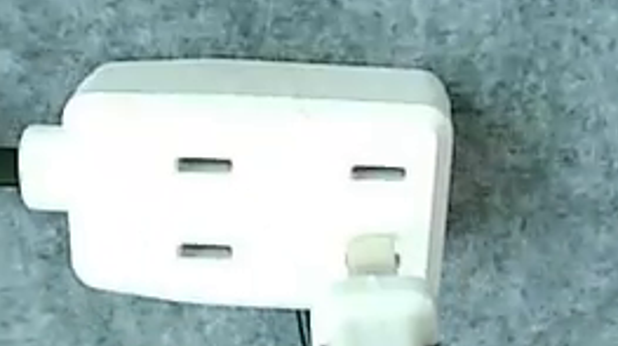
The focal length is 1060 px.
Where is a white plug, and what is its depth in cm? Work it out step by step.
Pixel: (212, 182)
Edges: (21, 171), (448, 194)
Size in the image = √((448 − 21)² + (194 − 171)²) = 428 px
True size ≈ 6.3 cm
Distance from the camera = focal length × true size / size in the image = 1060 × 6.3 / 428 = 15.6 cm
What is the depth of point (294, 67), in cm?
16.1
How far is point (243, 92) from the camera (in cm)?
15.0
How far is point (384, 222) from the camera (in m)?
0.152
